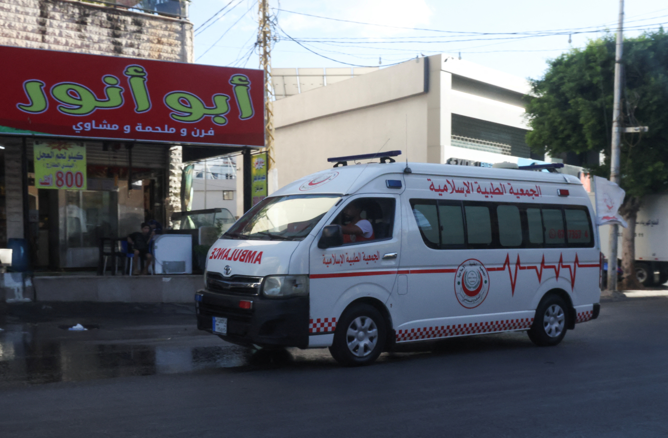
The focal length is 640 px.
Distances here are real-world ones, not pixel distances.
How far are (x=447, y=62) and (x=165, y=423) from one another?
20790 mm

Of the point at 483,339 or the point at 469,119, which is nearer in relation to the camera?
the point at 483,339

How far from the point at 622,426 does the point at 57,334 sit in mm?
7663

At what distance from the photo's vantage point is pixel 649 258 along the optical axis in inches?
789

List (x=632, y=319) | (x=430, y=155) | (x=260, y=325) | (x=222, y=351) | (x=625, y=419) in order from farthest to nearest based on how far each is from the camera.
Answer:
1. (x=430, y=155)
2. (x=632, y=319)
3. (x=222, y=351)
4. (x=260, y=325)
5. (x=625, y=419)

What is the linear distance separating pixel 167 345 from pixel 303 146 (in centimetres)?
2229

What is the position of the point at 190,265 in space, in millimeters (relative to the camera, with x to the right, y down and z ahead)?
(-2968, 968, 13266)

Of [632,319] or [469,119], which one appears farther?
[469,119]

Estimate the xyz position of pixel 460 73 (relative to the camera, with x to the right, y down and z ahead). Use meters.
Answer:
(4.76, -5.47, 24.23)

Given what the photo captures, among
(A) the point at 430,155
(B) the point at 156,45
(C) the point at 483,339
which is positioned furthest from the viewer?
(A) the point at 430,155

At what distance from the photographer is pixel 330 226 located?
6.87 m

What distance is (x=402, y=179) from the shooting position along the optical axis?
25.6ft

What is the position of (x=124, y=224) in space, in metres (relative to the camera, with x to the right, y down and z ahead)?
(-5.09, 0.14, 15.66)

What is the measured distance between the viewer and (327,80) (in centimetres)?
3841

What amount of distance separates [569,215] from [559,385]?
359cm

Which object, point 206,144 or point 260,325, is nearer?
point 260,325

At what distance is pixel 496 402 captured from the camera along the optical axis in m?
5.83

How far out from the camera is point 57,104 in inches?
456

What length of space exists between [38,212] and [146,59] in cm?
507

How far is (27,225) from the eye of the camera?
11.6m

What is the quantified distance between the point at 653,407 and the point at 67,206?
13.2 meters

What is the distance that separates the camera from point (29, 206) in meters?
14.5

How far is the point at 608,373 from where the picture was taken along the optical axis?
23.7 ft
